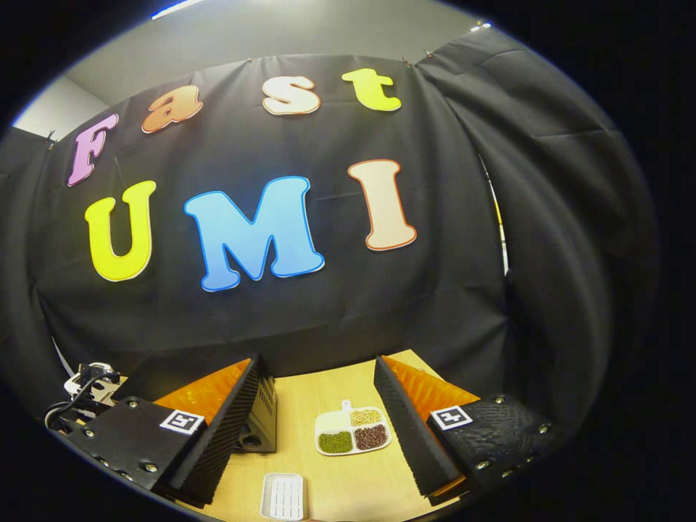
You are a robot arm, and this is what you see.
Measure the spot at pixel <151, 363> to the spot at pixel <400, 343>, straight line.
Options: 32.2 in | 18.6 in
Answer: 32.2 in
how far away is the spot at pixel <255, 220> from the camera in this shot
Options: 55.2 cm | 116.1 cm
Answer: 55.2 cm
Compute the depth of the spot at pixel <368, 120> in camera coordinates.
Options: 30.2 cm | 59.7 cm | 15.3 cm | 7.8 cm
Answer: 59.7 cm
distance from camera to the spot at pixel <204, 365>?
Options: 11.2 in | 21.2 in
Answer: 21.2 in
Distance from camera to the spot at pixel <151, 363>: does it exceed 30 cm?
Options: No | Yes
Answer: Yes
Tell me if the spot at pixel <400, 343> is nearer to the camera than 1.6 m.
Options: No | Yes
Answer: Yes
